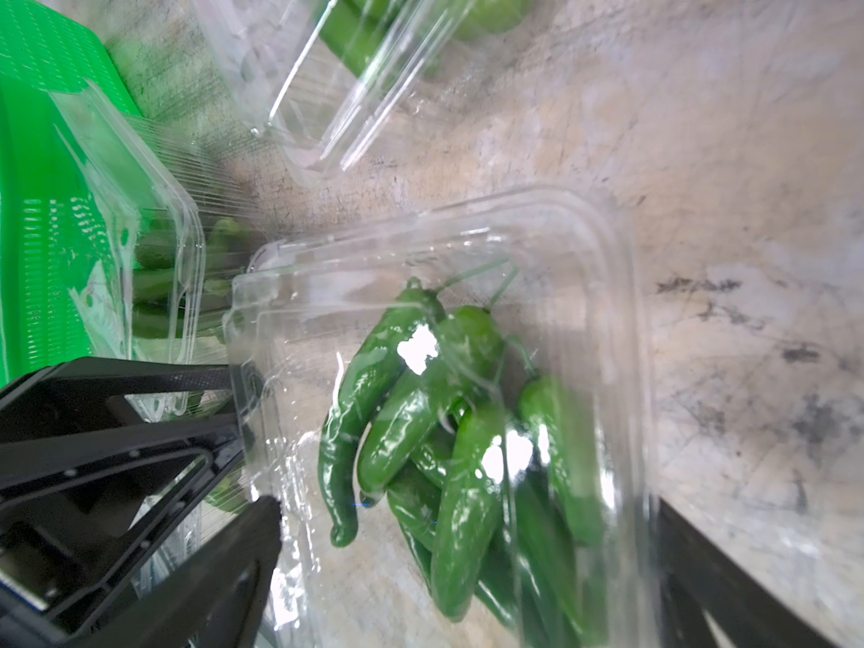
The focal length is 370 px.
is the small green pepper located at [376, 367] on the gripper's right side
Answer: Nope
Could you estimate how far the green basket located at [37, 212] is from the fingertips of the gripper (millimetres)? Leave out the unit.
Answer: 360
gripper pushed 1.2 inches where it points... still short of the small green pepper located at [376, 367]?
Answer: Yep
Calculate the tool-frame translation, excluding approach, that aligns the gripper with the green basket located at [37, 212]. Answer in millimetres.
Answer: left by 300 / up by 31
